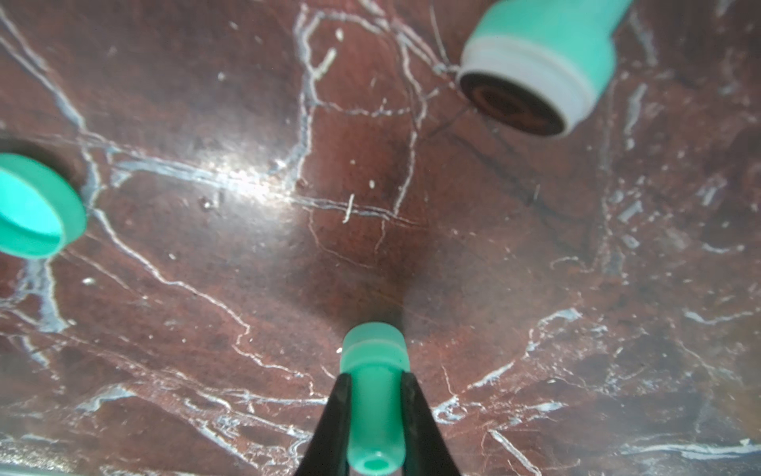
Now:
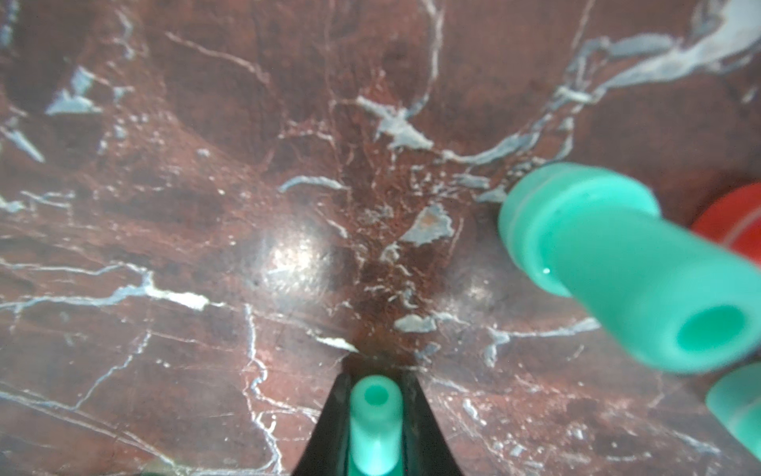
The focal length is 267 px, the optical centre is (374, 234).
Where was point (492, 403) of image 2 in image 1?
[668, 101]
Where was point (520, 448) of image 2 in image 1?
[637, 206]
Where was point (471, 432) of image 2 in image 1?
[604, 161]
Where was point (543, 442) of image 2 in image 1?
[667, 201]
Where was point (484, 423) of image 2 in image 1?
[631, 144]
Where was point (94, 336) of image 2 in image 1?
out of view
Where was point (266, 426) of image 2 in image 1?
[315, 57]
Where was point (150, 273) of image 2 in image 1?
out of view
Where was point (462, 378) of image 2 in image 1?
[670, 27]
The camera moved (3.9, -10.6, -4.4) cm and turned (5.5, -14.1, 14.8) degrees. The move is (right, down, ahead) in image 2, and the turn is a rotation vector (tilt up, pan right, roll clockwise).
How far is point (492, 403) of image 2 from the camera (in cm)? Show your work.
In image 1: (668, 101)
Lens distortion: small, but non-square pixels can throw off triangulation
Estimated depth ≈ 9.8 cm
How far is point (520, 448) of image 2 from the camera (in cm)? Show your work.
In image 1: (637, 206)
Lens distortion: small, but non-square pixels can throw off triangulation
Estimated depth ≈ 10.8 cm
